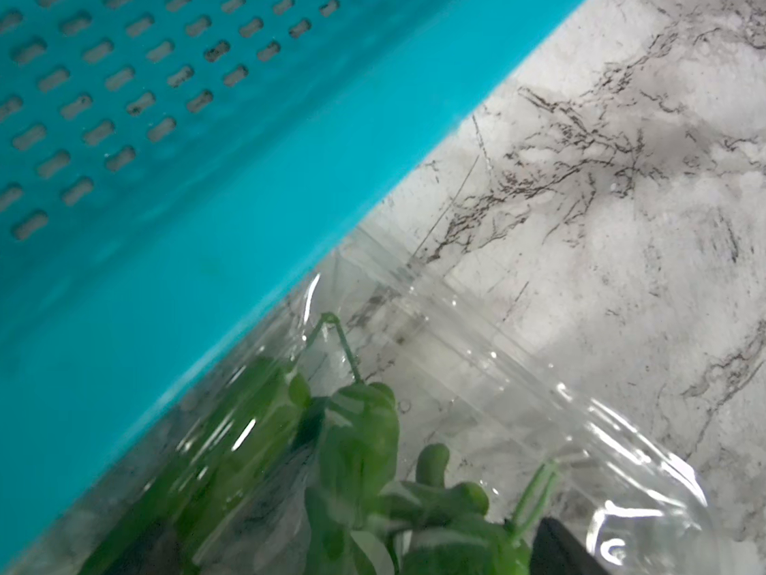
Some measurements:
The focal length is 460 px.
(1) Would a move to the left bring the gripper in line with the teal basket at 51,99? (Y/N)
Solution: Y
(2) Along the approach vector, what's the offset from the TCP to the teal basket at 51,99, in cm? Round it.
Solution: approximately 7 centimetres
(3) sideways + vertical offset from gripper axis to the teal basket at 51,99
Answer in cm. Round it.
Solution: left 8 centimetres, up 7 centimetres
